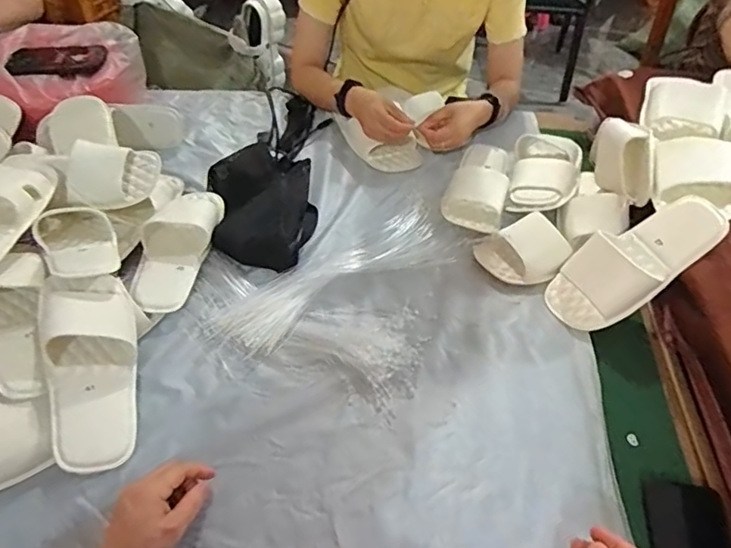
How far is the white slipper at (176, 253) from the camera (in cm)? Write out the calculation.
Opposite edges: (197, 192), (145, 312)
True size across the view ≈ 19.4 cm
Size in the image = √((197 - 145)² + (312 - 192)²) = 131 px
Focal length ≈ 540 px
Depth = focal length · true size / size in the image = 540 · 19.4 / 131 = 80.0 cm
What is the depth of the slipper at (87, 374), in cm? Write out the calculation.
Opposite edges: (87, 278), (91, 472)
True size across the view ≈ 23.2 cm
Size in the image = √((91 - 87)² + (472 - 278)²) = 194 px
Depth = focal length · true size / size in the image = 540 · 23.2 / 194 = 64.6 cm
